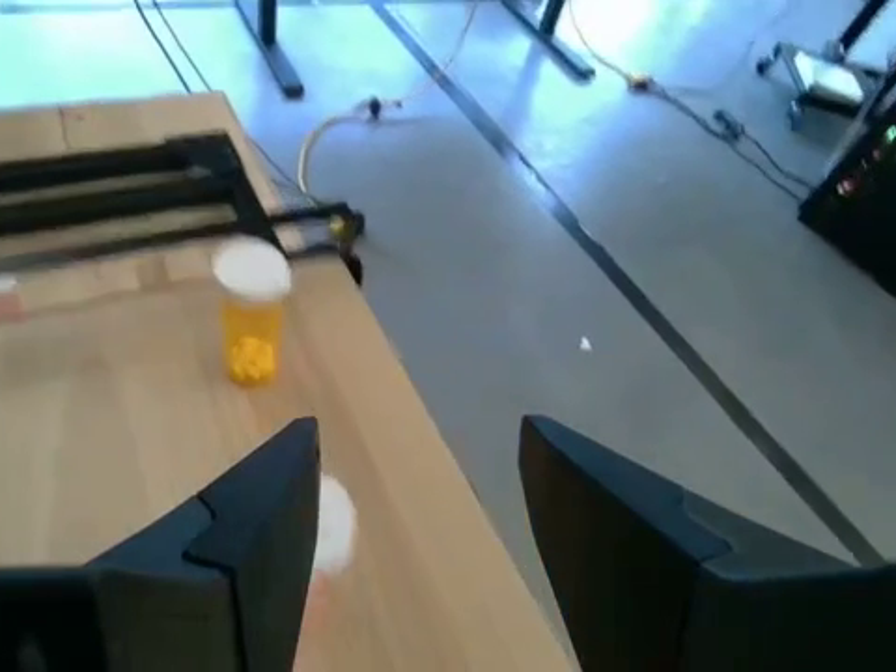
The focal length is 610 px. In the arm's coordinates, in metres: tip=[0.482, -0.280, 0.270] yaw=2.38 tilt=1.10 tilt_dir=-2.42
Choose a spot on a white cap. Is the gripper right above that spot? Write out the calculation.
White cap: pixel (251, 267)
Where the gripper would land: (346, 634)
Error right in the image ≈ -0.045 m
Error up in the image ≈ 0.101 m
Image right, in the arm's axes = (cos(yaw), sin(yaw)) = (cos(2.38), sin(2.38)) = (-0.724, 0.690)
Image up, in the arm's axes = (-sin(yaw), cos(yaw)) = (-0.690, -0.724)
Move = error right × image right + error up × image up = -0.045 × (-0.724, 0.690) + 0.101 × (-0.690, -0.724) = (-0.037, -0.104) m
Target = tip + move = (0.482, -0.280) + (-0.037, -0.104) = (0.445, -0.384) m
Distance to move = √((-0.037)² + (-0.104)²) = 0.110 m
Lined up (within 0.02 m)? 0.110 ≥ 0.02, so no
